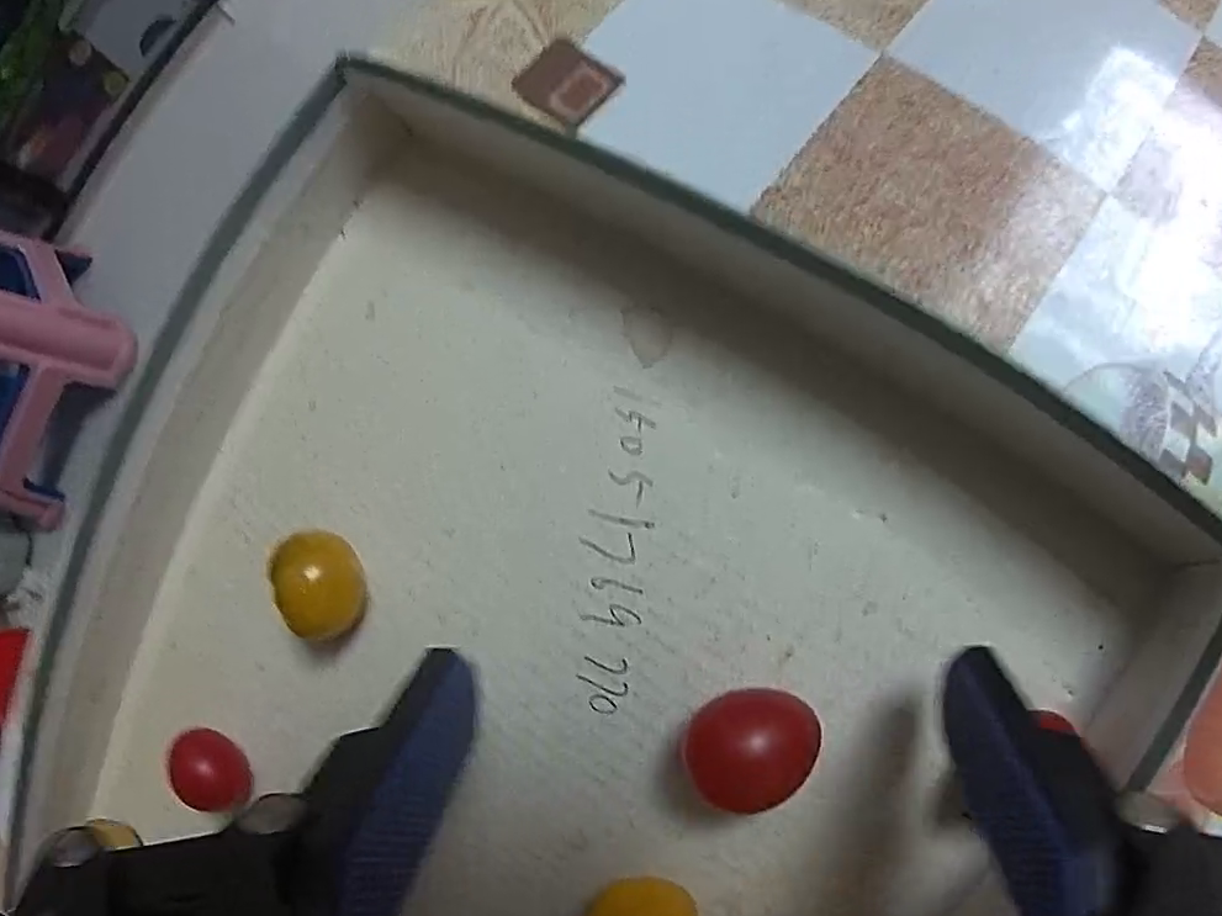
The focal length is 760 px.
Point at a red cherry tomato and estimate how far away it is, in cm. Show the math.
Location: (749, 750)
Edge pixels: (691, 779), (816, 716)
Size in the image = sqrt((816 - 691)^2 + (779 - 716)^2) = 140 px
Physical size ≈ 2.3 cm
Depth = focal length * physical size / size in the image = 760 * 2.3 / 140 = 12.5 cm
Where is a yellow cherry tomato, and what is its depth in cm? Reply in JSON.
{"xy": [317, 571], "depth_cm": 13.7}
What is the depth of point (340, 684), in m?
0.15
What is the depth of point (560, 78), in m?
0.17
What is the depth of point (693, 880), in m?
0.13
